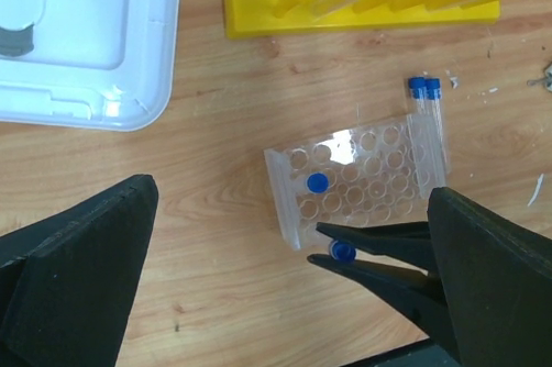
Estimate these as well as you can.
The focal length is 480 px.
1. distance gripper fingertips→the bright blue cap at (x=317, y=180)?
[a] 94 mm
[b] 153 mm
[b] 153 mm
